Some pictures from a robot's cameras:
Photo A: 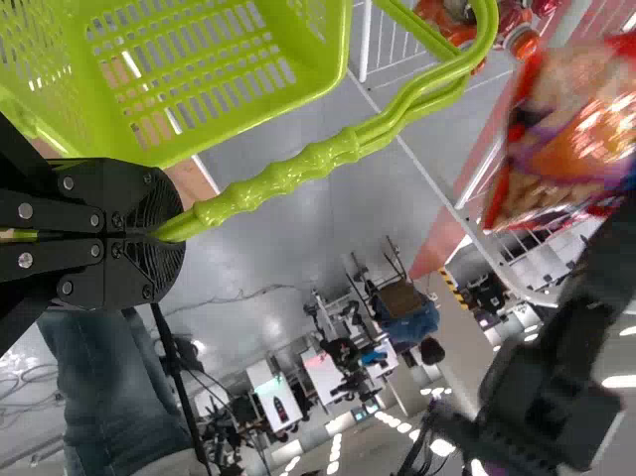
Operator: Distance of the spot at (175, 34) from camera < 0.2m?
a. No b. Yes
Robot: a
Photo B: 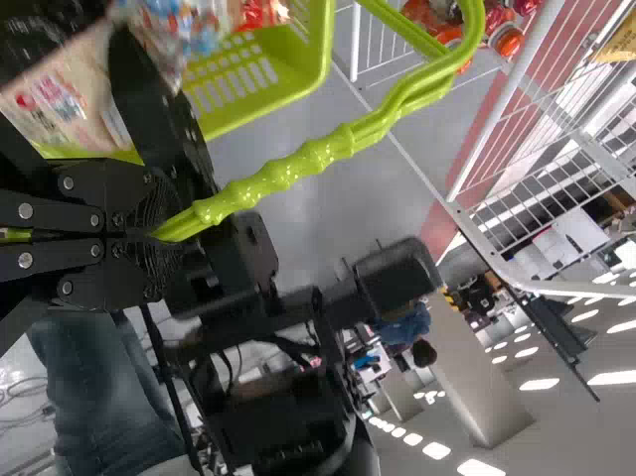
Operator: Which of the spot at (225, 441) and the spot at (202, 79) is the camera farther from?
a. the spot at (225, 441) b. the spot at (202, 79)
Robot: b
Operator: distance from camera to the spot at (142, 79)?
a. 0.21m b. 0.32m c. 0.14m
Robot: a
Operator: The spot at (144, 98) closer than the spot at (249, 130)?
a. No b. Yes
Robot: b
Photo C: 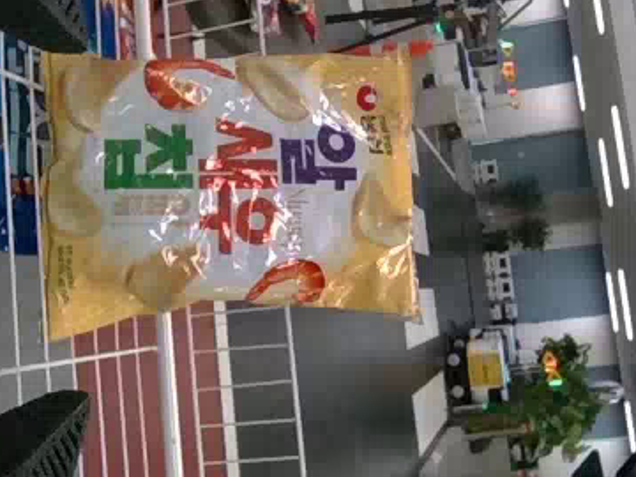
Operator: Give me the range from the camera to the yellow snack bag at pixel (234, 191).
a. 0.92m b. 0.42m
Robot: b
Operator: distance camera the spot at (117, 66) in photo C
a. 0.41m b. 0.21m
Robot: a
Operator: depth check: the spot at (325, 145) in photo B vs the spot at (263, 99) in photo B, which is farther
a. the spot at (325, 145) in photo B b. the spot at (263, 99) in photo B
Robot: b
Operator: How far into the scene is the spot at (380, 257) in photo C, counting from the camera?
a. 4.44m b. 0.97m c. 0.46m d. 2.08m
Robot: c
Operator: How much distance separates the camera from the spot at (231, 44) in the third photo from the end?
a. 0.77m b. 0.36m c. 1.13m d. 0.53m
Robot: b
